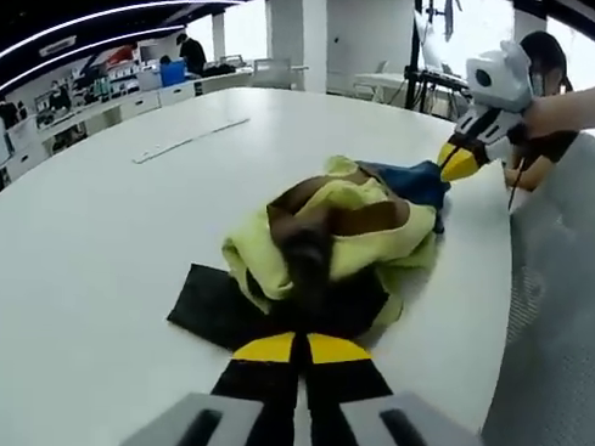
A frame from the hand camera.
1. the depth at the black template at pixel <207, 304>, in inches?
Roughly 6.7 in from the viewpoint.
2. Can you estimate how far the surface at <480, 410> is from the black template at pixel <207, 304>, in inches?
Just about 8.0 in.
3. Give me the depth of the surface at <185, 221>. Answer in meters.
About 0.260 m.
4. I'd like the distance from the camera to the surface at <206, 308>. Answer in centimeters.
Estimated at 16.7 cm.
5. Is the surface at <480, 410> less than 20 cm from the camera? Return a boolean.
true
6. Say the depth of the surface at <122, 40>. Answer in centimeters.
I'd estimate 386.7 cm.
